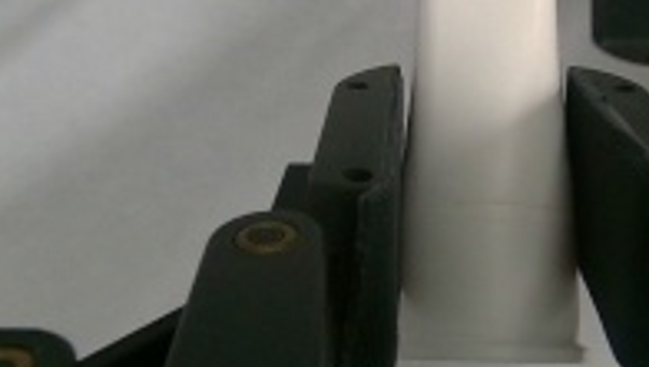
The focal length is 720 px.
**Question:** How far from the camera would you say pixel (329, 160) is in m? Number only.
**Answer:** 0.081

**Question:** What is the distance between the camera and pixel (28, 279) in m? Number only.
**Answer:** 0.131

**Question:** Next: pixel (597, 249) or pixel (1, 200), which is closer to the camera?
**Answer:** pixel (597, 249)

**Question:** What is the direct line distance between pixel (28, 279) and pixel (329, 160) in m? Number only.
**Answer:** 0.072

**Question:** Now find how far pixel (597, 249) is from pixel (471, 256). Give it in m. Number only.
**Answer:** 0.015

